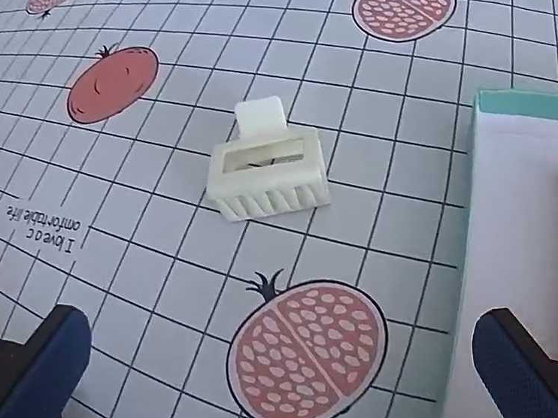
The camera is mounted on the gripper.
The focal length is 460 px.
(1) Which border of the image, right or left, is farther from the teal tray at column 488, row 125?
Solution: left
(2) To reach the teal tray at column 488, row 125 from the image centre, should the gripper move towards or away from the image's left edge?
Solution: away from
